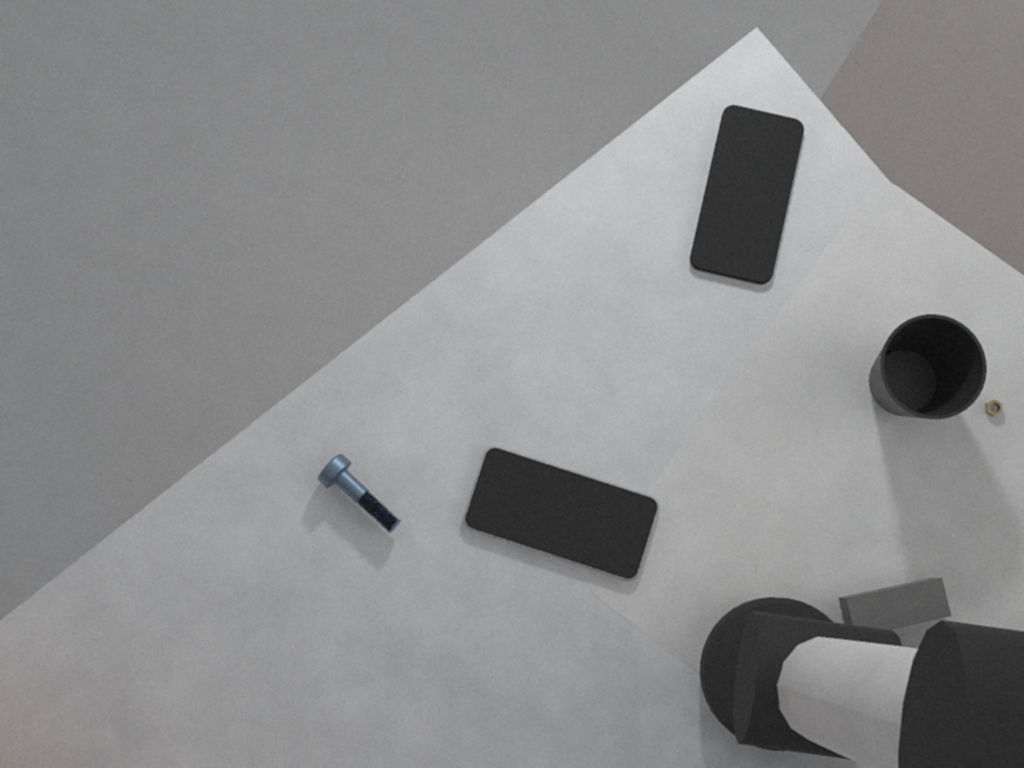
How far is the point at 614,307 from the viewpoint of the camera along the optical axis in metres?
1.283

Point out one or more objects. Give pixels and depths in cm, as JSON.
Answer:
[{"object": "bolt", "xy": [356, 491], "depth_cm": 123.9}, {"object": "cup", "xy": [929, 369], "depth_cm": 127.1}]

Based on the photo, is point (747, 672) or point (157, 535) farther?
point (157, 535)

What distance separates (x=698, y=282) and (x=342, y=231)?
0.947m

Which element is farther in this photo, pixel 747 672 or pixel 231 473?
pixel 231 473

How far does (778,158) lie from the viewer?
1292 millimetres

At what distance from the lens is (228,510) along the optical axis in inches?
49.62

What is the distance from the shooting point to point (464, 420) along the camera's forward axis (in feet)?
4.167

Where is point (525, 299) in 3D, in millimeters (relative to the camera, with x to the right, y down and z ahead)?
(12, -74, 1284)

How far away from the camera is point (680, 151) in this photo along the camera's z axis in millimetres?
1302

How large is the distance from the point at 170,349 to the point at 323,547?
0.932 metres

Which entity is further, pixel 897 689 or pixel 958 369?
pixel 958 369

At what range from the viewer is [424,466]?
4.150 feet

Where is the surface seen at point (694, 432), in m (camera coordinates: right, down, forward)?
(0.158, 0.042, 1.268)

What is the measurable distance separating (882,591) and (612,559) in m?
0.225

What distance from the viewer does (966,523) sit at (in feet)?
4.126

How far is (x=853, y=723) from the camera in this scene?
795mm

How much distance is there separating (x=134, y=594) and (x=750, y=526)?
529mm
